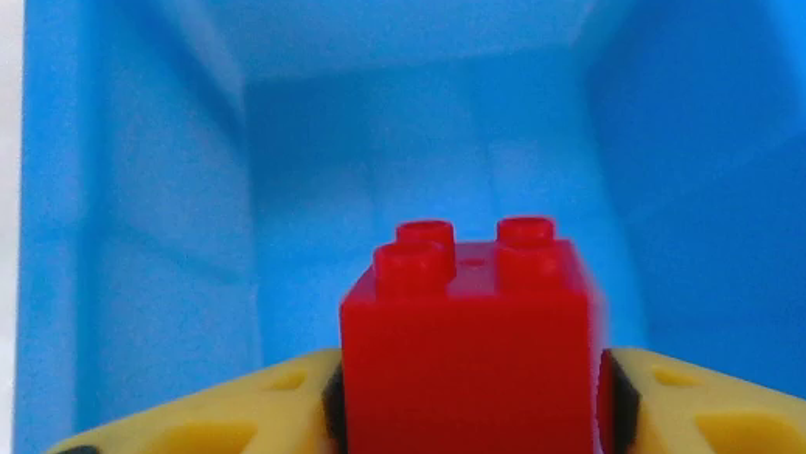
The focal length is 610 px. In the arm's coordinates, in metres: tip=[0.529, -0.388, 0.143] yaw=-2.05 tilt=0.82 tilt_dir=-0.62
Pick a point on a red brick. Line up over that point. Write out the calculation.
Red brick: pixel (466, 324)
Where the gripper would land: (480, 379)
Gap right in the picture ≈ -0.005 m
Gap up in the picture ≈ 0.006 m
Picture right, in the arm's axes = (cos(yaw), sin(yaw)) = (cos(-2.05), sin(-2.05)) = (-0.461, -0.887)
Picture up, in the arm's axes = (-sin(yaw), cos(yaw)) = (0.887, -0.461)
Move = gap right * picture right + gap up * picture up = -0.005 * (-0.461, -0.887) + 0.006 * (0.887, -0.461) = (0.008, 0.002) m
Target = tip + move = (0.529, -0.388) + (0.008, 0.002) = (0.537, -0.386) m
Distance to move = sqrt(0.008^2 + 0.002^2) = 0.008 m
Already lined up (within 0.02 m)? 0.008 < 0.02, so yes
